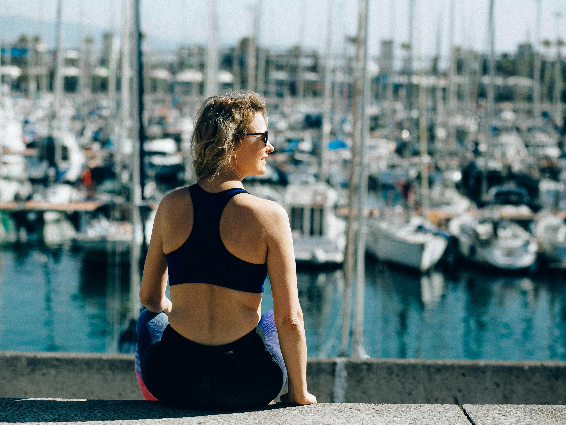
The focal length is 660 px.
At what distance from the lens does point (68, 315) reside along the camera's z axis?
18.2m

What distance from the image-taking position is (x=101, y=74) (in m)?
63.9

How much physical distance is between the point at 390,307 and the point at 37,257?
13023 millimetres

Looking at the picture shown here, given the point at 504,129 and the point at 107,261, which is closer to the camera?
the point at 107,261

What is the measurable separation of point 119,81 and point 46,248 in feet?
22.8

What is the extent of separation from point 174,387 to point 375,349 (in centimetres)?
1407

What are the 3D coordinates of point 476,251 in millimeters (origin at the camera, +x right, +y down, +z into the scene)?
(6875, 1382, 23646)

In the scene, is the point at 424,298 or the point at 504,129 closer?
the point at 424,298

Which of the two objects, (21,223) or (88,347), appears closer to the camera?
(88,347)

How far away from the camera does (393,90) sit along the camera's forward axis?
75.9 m

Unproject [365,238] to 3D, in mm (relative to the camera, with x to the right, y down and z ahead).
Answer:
(2973, 936, 23863)

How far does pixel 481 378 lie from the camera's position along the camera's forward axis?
3.94 m

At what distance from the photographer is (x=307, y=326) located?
17.8 meters

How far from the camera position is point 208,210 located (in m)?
2.43

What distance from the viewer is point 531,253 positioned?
23.5 metres

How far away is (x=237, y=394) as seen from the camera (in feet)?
8.45

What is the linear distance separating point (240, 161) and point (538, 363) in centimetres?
240

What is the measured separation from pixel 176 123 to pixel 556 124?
92.9 ft

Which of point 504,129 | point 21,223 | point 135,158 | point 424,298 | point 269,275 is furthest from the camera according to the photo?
point 504,129

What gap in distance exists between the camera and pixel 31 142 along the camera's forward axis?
40131 mm

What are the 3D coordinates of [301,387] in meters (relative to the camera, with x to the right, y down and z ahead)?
(0.07, 0.71, 2.68)

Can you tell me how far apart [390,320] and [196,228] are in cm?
1662

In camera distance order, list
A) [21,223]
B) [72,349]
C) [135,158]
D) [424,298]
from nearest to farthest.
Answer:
[135,158]
[72,349]
[424,298]
[21,223]
